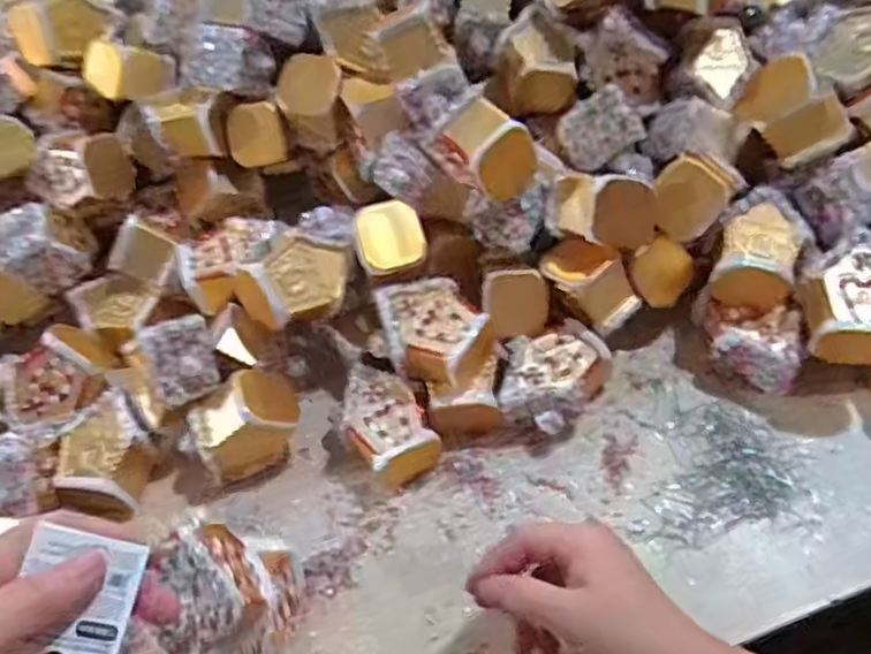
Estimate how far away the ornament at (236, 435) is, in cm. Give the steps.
Edge pixels: (195, 449), (298, 397)
True size: about 8.3 cm
Size in pixels = sqrt((298 - 195)^2 + (449 - 397)^2) = 115 px
Focal length: about 760 px
Depth = focal length * true size / size in pixels = 760 * 8.3 / 115 = 54.9 cm
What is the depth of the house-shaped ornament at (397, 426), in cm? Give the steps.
Edge pixels: (351, 367), (417, 478)
True size: about 9.3 cm
Size in pixels = sqrt((417 - 351)^2 + (478 - 367)^2) = 129 px
Depth = focal length * true size / size in pixels = 760 * 9.3 / 129 = 54.8 cm
